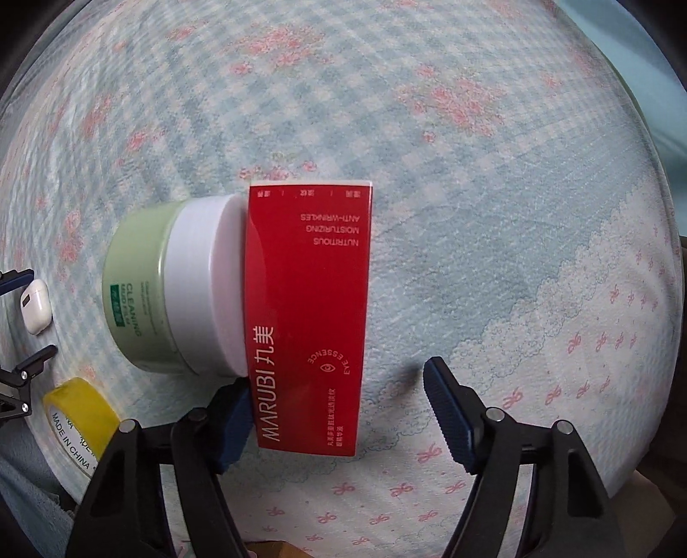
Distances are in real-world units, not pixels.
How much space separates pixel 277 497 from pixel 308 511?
2.4cm

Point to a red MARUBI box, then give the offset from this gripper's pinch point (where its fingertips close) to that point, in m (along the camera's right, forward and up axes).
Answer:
[309, 317], offset (-0.012, -0.050, 0.029)

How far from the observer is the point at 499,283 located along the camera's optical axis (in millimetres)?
106

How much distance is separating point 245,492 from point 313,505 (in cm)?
4.5

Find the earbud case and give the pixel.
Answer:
(36, 306)

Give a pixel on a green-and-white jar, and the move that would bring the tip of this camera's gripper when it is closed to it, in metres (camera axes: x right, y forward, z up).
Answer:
(171,287), offset (-0.047, -0.070, 0.038)

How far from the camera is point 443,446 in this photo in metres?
0.120

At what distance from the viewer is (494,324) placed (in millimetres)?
110

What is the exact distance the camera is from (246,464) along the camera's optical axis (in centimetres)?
12.3

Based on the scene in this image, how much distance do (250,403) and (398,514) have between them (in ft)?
0.451

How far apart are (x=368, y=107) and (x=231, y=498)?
243 mm

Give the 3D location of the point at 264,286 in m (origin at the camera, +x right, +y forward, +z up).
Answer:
(-0.024, 0.078, 0.002)

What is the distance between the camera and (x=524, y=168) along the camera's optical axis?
9.7 cm

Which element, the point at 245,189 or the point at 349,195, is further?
the point at 245,189

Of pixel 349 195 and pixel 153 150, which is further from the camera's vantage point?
pixel 153 150

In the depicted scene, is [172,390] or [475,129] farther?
[172,390]

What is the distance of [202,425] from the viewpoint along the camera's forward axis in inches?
2.36

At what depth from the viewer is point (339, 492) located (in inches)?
4.95

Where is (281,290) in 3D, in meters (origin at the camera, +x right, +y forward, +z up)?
(-0.019, 0.078, 0.001)

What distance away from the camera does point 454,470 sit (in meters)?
0.123
